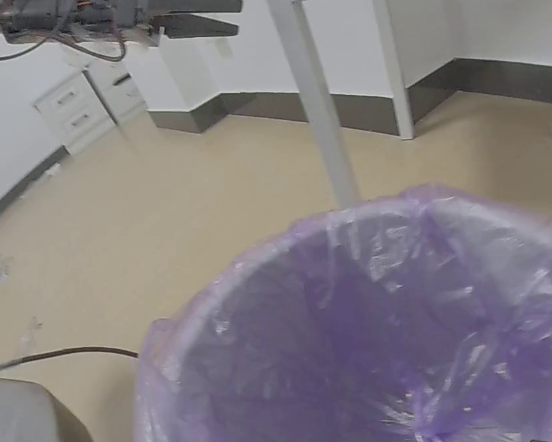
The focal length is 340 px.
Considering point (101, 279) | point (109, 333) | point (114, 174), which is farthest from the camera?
point (114, 174)

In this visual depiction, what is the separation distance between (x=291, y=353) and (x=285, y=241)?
2.69 inches

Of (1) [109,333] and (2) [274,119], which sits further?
(2) [274,119]

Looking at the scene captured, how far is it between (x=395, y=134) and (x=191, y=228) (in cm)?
50.2

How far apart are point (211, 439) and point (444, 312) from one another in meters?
0.152

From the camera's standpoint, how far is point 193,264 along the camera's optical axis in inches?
26.53

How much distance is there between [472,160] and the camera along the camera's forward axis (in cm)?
57.4

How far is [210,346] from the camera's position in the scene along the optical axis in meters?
0.167

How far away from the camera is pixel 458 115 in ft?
2.374

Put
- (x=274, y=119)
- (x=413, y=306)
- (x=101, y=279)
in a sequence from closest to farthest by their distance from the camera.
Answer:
(x=413, y=306)
(x=101, y=279)
(x=274, y=119)

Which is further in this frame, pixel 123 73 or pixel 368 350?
pixel 123 73

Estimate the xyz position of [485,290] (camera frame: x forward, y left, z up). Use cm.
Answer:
(16.9, -11.9, -3.7)

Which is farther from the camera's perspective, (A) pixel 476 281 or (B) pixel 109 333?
(B) pixel 109 333

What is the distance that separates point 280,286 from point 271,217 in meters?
0.485

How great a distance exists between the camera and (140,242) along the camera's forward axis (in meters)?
0.849

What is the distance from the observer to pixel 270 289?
19.7 centimetres

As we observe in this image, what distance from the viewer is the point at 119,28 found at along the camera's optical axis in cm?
28.4

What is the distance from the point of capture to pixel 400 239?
192 millimetres

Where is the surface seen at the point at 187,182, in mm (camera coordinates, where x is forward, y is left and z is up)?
(992, 249, 109)

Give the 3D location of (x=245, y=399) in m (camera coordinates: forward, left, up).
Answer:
(0.169, 0.020, -0.093)

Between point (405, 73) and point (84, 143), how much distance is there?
2.302 meters

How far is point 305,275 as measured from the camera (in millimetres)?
206

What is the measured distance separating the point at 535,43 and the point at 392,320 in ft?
2.571
